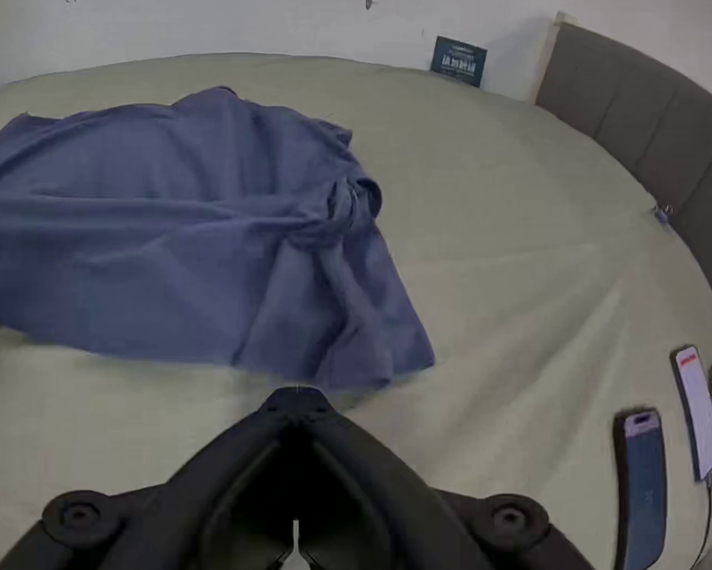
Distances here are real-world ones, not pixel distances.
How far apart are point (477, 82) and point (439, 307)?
0.962 meters

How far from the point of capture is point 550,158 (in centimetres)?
44.6

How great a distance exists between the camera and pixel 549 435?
6.90 inches

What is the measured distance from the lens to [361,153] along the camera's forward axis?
13.30 inches

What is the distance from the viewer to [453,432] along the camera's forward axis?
17.0cm

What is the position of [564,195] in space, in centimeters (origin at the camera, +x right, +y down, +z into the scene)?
(29.7, -11.4, 37.0)

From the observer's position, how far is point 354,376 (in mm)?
164

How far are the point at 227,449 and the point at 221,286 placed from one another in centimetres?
13.0

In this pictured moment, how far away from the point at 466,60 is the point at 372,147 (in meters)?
0.757

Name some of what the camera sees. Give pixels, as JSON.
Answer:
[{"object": "grey padded headboard", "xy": [688, 171]}]

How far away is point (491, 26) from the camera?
2.262 ft

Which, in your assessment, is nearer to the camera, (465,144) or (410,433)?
(410,433)

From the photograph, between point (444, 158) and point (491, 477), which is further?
point (444, 158)

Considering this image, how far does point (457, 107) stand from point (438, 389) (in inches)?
22.16

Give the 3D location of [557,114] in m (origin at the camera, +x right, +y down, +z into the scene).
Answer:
(0.603, -0.457, 0.698)

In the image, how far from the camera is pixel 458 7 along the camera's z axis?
65.0cm

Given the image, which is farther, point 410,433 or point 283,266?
point 283,266

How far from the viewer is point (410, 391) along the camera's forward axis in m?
0.181
